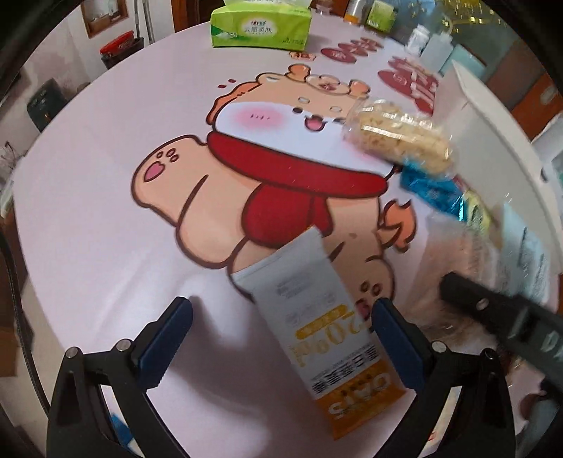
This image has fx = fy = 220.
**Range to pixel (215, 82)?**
From the lens, pixel (215, 82) is about 17.5 cm away.

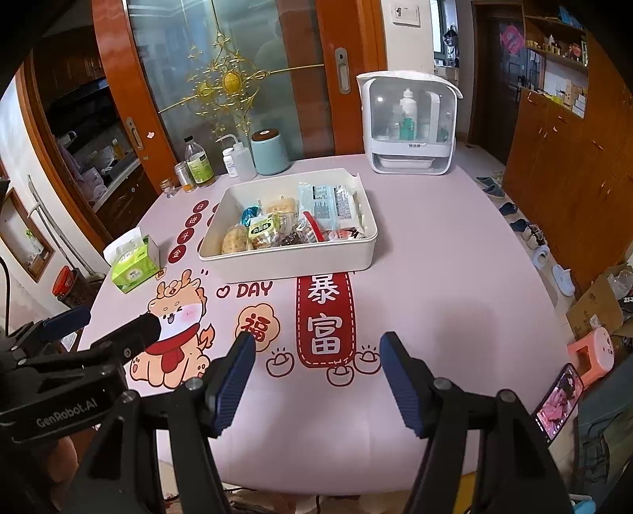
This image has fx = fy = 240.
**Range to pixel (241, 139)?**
From the lens, pixel (241, 139) is about 73.1 cm away.

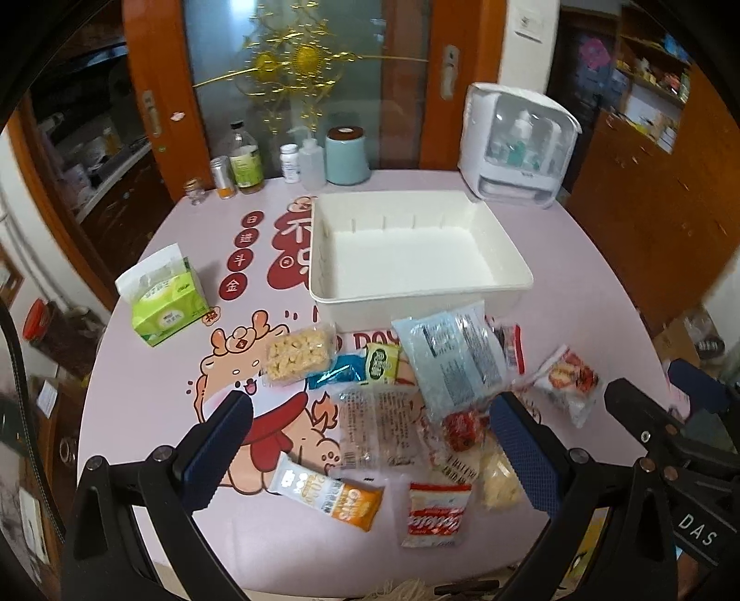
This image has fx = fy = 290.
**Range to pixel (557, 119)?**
From the lens, pixel (557, 119) is about 43.9 cm away.

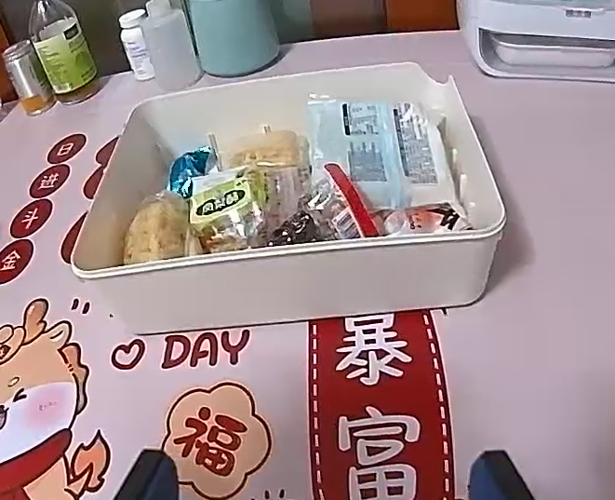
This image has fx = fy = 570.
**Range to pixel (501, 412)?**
From the lens, pixel (501, 412) is about 35.7 cm away.

